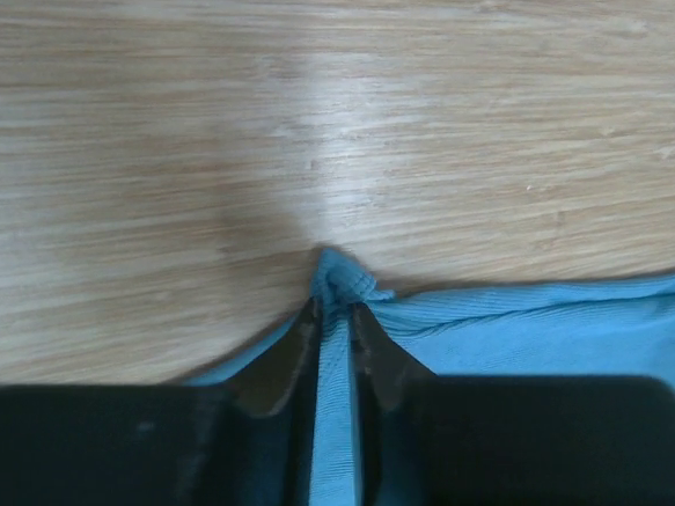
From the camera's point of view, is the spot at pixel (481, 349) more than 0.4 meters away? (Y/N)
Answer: N
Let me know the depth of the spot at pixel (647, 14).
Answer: 0.148 meters
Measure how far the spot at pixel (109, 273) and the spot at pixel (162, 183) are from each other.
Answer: 0.030 meters
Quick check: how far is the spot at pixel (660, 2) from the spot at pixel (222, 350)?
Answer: 0.186 meters
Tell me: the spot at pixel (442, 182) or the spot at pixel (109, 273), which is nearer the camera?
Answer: the spot at pixel (109, 273)
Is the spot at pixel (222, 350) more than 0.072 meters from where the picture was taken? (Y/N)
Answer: Y
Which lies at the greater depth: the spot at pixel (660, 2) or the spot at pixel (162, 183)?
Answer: the spot at pixel (660, 2)
